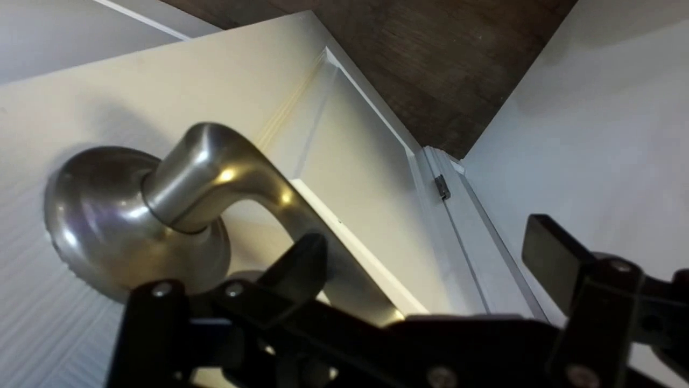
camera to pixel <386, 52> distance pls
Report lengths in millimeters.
1028 millimeters.
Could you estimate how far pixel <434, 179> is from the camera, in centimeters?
91.0 centimeters.
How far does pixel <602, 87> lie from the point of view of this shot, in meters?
0.739 meters.
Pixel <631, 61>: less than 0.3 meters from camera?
No.
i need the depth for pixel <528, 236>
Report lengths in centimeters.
15.9 centimeters.
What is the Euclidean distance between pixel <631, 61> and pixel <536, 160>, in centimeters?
23.3 centimeters.
